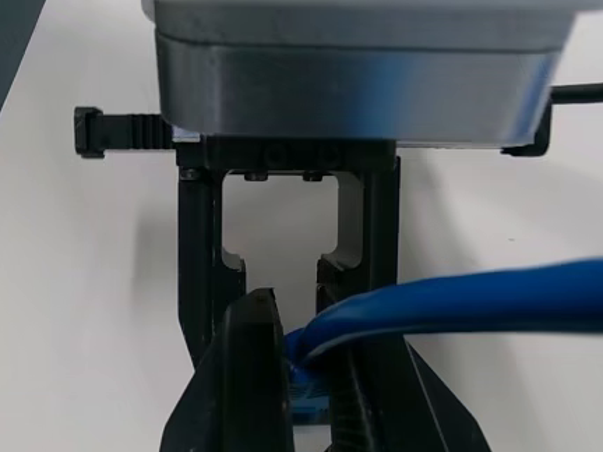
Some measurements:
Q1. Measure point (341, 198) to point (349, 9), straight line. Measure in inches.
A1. ~3.2 in

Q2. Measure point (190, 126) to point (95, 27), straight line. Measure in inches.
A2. ~7.8 in

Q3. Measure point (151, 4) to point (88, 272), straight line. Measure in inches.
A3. ~4.6 in

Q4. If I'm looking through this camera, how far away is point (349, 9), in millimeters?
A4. ~56 mm

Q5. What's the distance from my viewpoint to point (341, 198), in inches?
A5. ~5.3 in

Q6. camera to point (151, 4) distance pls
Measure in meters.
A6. ~0.065 m

